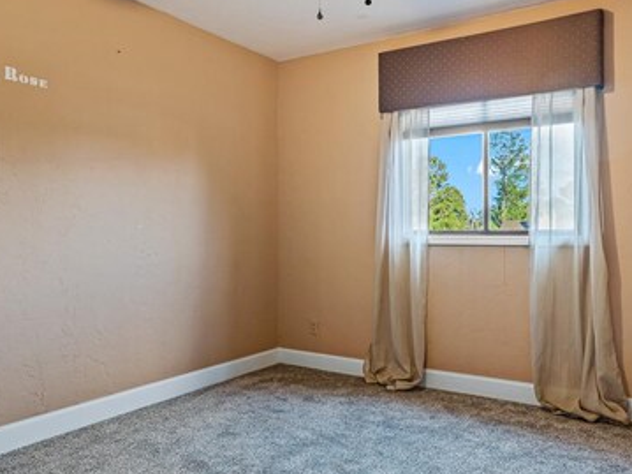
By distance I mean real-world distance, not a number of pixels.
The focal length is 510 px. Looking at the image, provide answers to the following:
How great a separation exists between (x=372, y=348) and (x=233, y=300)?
1180 mm

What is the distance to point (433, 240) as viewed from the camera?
3.78m

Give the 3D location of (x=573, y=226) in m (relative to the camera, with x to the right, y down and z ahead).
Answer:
(1.64, -0.07, 3.18)

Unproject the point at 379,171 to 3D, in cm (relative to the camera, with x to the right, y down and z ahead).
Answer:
(50, -51, 396)

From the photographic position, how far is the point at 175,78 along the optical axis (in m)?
3.70

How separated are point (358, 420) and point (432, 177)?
186cm

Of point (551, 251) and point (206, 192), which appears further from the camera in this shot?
point (206, 192)

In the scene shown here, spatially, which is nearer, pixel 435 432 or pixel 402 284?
pixel 435 432

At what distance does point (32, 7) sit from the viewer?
2908 millimetres

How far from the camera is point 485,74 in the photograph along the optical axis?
3.47 metres

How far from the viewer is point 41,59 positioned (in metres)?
2.97

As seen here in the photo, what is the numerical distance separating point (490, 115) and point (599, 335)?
1.64 metres

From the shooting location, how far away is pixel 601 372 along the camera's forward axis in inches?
119

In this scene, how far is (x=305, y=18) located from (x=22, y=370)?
283 cm

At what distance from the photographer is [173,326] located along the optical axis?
146 inches

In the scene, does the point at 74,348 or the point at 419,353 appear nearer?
the point at 74,348

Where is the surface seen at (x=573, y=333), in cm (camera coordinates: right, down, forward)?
(163, 61, 316)

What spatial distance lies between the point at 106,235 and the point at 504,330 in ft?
8.89

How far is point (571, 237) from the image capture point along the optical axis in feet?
10.5

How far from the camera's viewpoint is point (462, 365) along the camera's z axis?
367 cm

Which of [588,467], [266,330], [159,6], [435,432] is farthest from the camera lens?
[266,330]

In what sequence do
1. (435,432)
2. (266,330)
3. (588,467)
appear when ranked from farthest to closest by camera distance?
1. (266,330)
2. (435,432)
3. (588,467)

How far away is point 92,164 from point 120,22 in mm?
943
